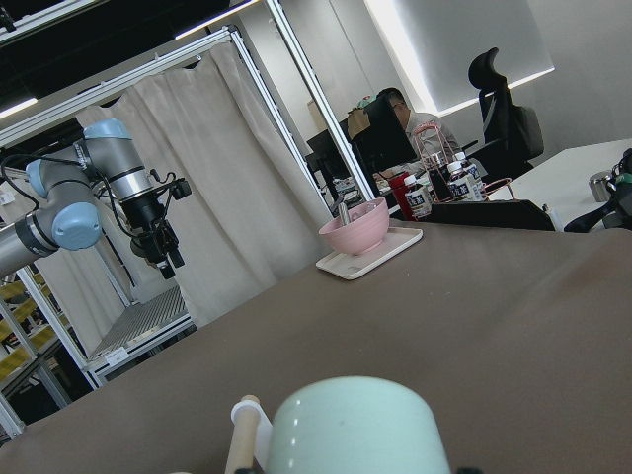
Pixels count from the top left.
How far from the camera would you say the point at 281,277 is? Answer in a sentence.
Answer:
In camera coordinates, the point at 281,277 has a depth of 1959 millimeters.
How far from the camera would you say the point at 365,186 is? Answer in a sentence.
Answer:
In camera coordinates, the point at 365,186 has a depth of 1416 millimeters.
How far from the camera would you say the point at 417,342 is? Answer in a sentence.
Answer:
In camera coordinates, the point at 417,342 has a depth of 628 millimeters.
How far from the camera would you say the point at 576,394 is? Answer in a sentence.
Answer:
In camera coordinates, the point at 576,394 has a depth of 402 millimeters.
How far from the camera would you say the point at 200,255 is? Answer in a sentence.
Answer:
In camera coordinates, the point at 200,255 has a depth of 1892 millimeters.
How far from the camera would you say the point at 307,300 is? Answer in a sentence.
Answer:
In camera coordinates, the point at 307,300 has a depth of 1055 millimeters.
